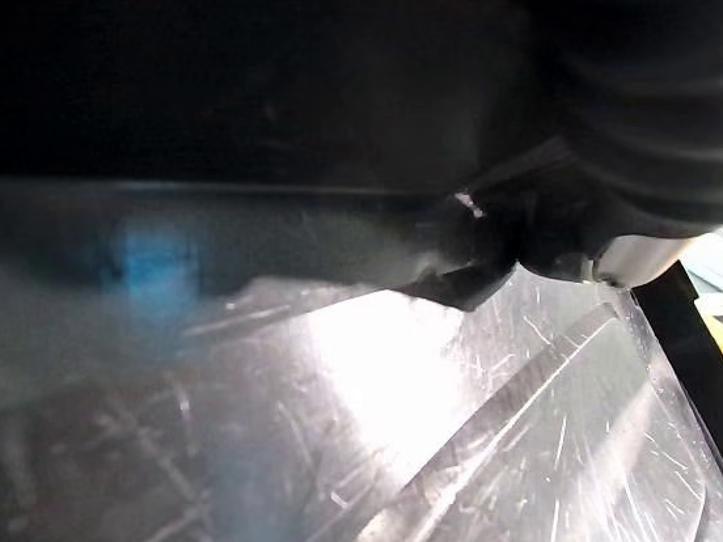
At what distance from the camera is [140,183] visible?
6.6 cm

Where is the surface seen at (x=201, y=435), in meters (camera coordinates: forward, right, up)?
(0.068, -0.027, -0.028)

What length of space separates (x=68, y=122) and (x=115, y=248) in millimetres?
32

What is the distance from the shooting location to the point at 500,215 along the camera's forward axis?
0.097 metres

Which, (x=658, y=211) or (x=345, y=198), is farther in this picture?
(x=345, y=198)

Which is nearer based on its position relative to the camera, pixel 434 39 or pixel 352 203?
pixel 434 39

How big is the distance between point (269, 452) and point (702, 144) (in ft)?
0.279

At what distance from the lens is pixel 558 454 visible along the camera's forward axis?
0.097 m

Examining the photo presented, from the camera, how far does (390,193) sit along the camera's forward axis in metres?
0.102

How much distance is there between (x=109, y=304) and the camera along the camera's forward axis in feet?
0.222

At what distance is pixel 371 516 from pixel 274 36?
7.6cm

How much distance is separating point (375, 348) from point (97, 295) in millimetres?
48

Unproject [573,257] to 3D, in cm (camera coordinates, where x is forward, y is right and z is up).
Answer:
(8.7, 4.9, 0.3)

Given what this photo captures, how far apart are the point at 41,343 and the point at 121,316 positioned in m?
0.010

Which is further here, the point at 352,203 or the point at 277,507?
the point at 352,203

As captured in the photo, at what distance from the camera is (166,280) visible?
0.072 metres

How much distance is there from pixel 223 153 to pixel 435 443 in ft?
0.212

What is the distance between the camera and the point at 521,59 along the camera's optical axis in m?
0.054

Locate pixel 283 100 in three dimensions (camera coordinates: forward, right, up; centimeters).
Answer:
(6.8, -1.3, 2.8)

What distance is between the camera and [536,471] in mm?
89

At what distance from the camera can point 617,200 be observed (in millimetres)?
69
